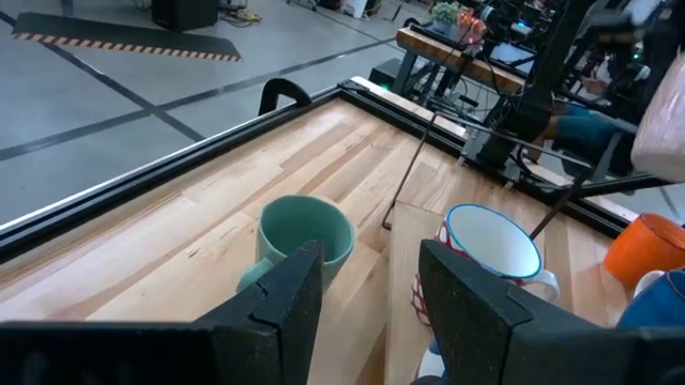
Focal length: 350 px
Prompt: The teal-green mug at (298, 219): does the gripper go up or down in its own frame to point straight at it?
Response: Down

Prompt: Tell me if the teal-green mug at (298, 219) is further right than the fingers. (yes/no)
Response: No

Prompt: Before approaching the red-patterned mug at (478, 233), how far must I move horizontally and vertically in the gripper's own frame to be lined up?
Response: 10.5 cm to the right / 7.7 cm down

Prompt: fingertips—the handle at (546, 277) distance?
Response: 24.3 cm

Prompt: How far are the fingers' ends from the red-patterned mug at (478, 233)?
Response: 21.6 cm

